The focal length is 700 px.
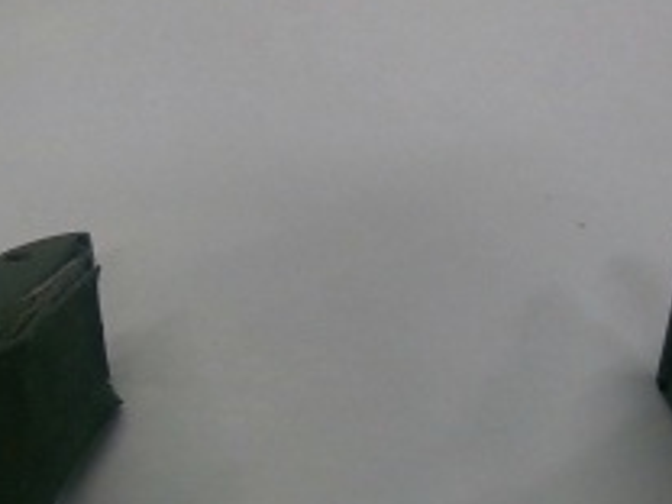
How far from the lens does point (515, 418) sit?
101 millimetres

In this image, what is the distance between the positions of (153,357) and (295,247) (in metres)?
0.030

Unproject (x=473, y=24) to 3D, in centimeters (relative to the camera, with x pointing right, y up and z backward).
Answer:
(3.0, 5.0, -15.6)

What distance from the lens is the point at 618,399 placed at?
10.3cm

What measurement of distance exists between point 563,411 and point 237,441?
4.8 centimetres

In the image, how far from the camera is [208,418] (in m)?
0.100

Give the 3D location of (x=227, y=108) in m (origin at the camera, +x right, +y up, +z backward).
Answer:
(-0.021, 0.028, -0.139)

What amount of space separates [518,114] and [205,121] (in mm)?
61

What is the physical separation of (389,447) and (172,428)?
0.102 feet

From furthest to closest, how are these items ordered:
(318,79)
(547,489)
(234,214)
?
(318,79) → (234,214) → (547,489)

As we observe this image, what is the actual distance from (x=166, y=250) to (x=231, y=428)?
0.034 metres

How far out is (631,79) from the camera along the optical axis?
0.147m

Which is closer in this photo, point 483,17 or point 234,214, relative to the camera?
point 234,214

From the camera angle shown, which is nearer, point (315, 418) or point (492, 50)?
point (315, 418)

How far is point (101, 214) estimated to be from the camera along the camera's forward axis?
0.122 meters

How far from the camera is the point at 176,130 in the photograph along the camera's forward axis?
0.443 feet

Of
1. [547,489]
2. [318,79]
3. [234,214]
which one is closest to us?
[547,489]

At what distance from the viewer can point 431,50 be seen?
15.1 cm

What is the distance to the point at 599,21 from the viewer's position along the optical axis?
6.21 inches

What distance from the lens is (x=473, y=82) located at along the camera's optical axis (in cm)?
14.5

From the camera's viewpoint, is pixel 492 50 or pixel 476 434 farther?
pixel 492 50

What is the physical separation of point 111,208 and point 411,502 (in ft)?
0.234

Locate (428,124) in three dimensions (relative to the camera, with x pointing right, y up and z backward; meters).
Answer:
(0.018, 0.025, -0.137)
